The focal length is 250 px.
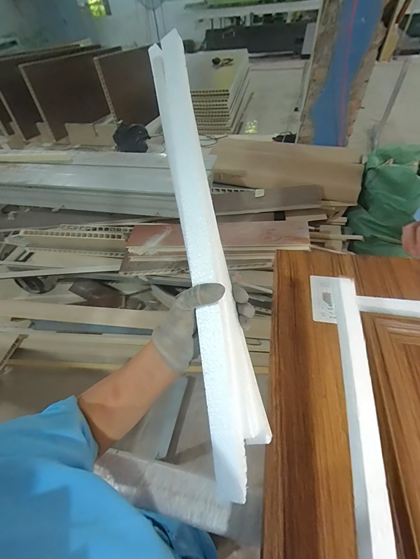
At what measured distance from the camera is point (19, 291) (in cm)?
214.3

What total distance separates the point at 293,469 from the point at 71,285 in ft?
6.89

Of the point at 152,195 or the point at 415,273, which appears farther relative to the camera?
the point at 152,195

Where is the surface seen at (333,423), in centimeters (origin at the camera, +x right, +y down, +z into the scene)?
(17.0, 20.0, 34.8)

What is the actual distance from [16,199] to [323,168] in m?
2.02

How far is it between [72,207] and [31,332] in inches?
37.51

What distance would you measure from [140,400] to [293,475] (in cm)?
21.6

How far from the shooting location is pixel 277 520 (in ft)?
0.96

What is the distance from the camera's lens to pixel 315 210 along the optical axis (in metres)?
1.45

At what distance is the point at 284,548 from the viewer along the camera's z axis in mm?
279

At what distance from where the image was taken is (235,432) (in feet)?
0.90

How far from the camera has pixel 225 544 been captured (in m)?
1.00

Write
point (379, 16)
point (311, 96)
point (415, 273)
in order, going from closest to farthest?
1. point (415, 273)
2. point (379, 16)
3. point (311, 96)

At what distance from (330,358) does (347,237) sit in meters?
1.30

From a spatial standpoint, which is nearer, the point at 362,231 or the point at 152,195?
the point at 152,195

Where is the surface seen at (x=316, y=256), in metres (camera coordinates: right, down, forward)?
(0.230, -0.050, 0.544)

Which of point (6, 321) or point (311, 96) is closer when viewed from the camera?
point (311, 96)

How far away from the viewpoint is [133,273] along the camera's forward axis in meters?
1.46

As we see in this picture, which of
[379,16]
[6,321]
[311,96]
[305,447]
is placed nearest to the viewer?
[305,447]

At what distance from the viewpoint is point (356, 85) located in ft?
4.84

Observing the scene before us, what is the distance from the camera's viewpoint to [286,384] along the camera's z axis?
387 millimetres

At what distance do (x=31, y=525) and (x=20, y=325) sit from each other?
6.783ft

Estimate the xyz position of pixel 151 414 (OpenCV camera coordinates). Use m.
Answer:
(-0.307, 0.710, 1.325)
